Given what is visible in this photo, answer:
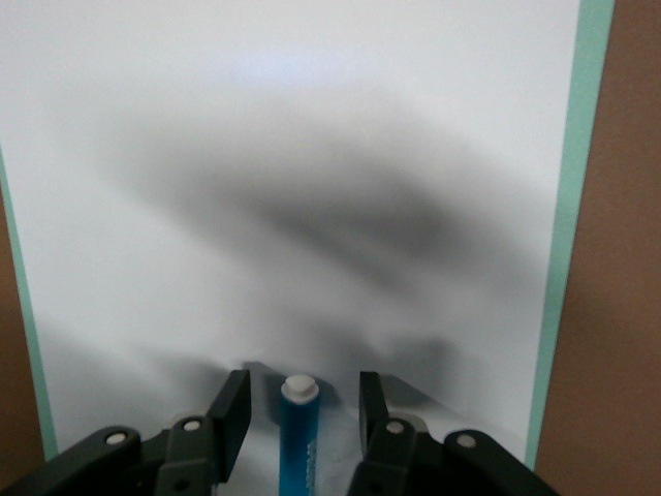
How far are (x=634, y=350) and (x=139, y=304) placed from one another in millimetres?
197

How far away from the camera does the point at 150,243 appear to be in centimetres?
15.9

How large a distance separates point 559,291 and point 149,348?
167 mm

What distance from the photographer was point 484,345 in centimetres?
15.6

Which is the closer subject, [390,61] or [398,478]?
[398,478]

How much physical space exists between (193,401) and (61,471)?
0.258 feet

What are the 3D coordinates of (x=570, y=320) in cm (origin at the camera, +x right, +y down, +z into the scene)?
(9.0, 2.7, 15.1)

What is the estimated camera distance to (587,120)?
0.441ft

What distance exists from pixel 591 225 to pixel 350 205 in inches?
3.42

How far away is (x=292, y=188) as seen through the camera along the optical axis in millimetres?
149

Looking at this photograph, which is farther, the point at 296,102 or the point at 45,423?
the point at 45,423

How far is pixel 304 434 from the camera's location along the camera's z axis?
15.8 cm

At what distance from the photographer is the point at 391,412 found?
0.162 m

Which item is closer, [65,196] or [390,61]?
[390,61]

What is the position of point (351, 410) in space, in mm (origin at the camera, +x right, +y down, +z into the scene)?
(8, 68, 167)

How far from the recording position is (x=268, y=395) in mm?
169

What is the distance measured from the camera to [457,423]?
0.164m
